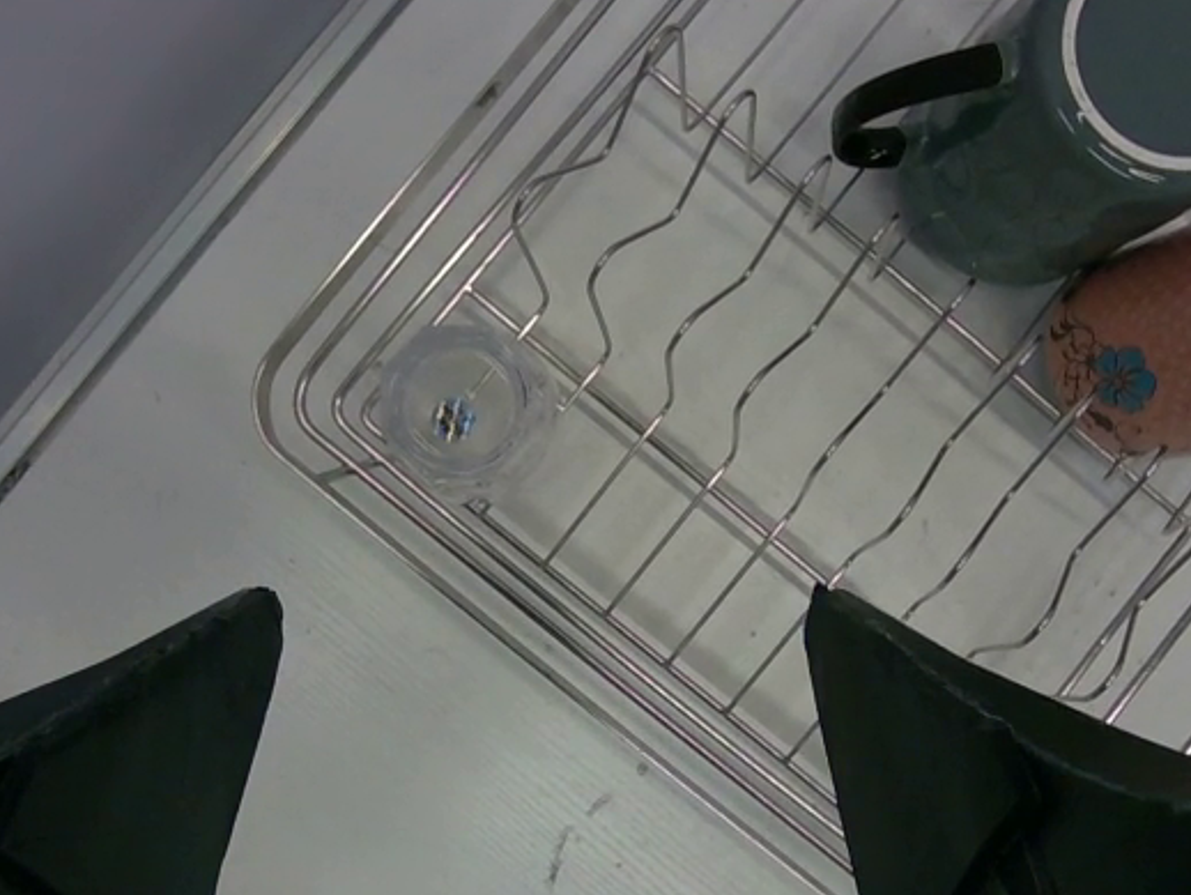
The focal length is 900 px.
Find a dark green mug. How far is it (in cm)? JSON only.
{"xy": [1130, 90], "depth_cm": 25.4}
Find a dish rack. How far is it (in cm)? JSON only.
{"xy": [796, 406], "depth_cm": 36.6}
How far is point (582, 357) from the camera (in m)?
0.362
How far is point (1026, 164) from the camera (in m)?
0.273
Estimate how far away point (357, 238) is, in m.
0.358
